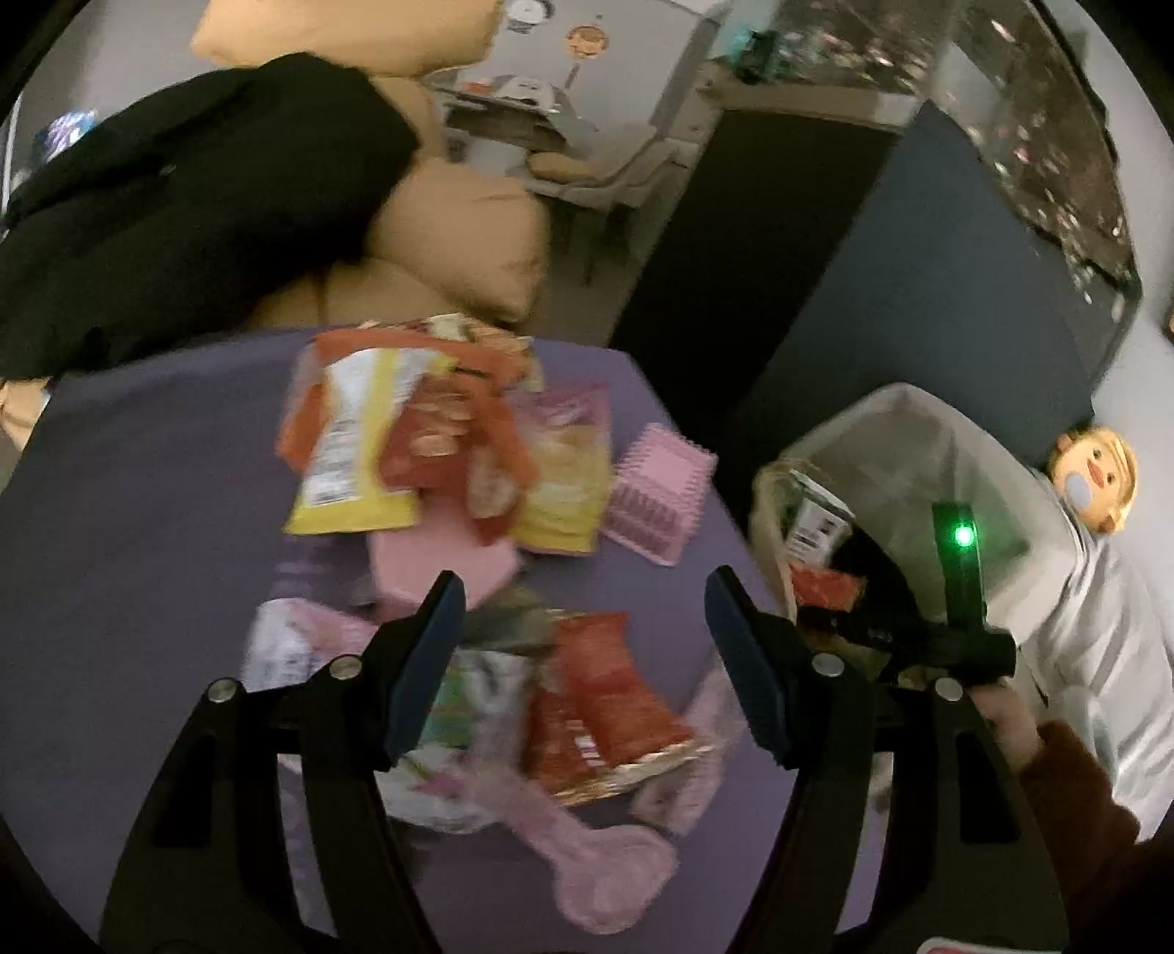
Estimate the distance from the camera to the pink ribbed box. Answer in inches. Just the number. -> 9.6
From the camera's point of view, which is nearer: the bin or the red snack wrapper? -> red snack wrapper
Ignore everything else; how wide is the pink ribbed box? Answer in inches. Just the number. -> 2.1
